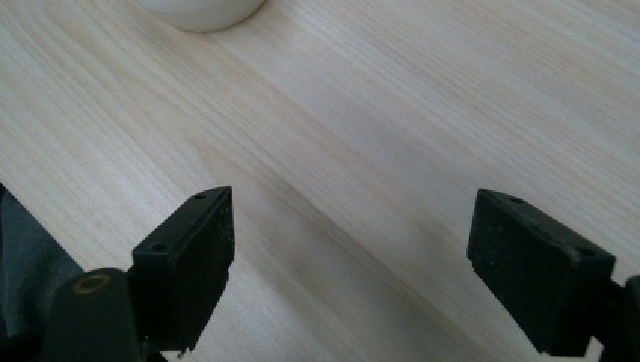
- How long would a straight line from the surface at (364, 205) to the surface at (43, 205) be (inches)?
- ~5.3 in
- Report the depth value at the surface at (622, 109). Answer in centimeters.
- ~12.1 cm
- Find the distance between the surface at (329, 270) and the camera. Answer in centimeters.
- ~12.2 cm
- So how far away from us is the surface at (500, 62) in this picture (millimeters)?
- ~128 mm
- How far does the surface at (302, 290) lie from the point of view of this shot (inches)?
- ~4.8 in
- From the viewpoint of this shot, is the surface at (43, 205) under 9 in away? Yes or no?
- Yes
